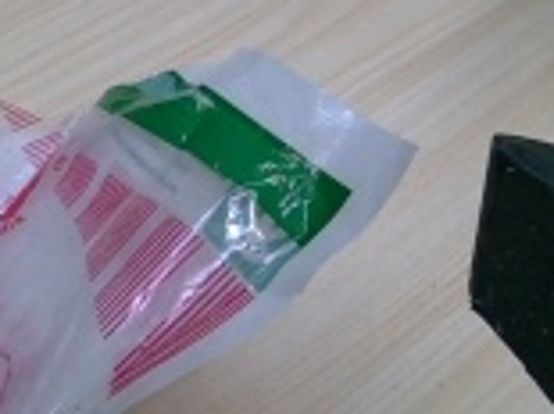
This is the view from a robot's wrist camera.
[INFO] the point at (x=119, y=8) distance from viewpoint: 28.4cm
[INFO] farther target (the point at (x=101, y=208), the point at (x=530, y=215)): the point at (x=101, y=208)
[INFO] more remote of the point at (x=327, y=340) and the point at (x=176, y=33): the point at (x=176, y=33)
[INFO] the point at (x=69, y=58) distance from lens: 26.5cm
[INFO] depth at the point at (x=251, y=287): 12.8cm
